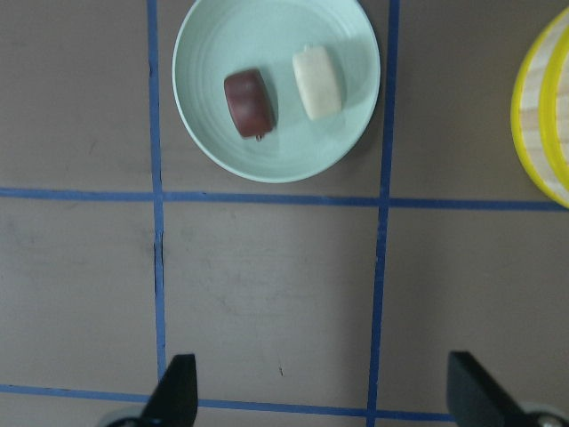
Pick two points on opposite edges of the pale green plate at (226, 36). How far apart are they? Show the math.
True size ≈ 19.5 cm
Edge pixels: (174, 91), (378, 91)
Apparent size = 378 - 174 = 204 px
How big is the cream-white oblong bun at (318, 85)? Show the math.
True size ≈ 6.7 cm
Edge pixels: (307, 47), (327, 115)
Apparent size = sqrt((327 - 307)^2 + (115 - 47)^2) = 71 px
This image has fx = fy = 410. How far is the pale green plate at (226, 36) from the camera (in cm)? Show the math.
Distance = focal length * true size / apparent size = 410 * 19.5 / 204 = 39.2 cm
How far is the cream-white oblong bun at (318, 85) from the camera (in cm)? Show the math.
Distance = focal length * true size / apparent size = 410 * 6.7 / 71 = 38.7 cm
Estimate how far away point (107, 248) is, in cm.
45.6
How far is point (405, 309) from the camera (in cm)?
44.2
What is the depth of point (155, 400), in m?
0.12
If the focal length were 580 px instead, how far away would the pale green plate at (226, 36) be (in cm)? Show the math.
Distance = focal length * true size / apparent size = 580 * 19.5 / 204 = 55.4 cm
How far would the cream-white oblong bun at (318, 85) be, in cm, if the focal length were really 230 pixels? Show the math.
Distance = focal length * true size / apparent size = 230 * 6.7 / 71 = 21.7 cm
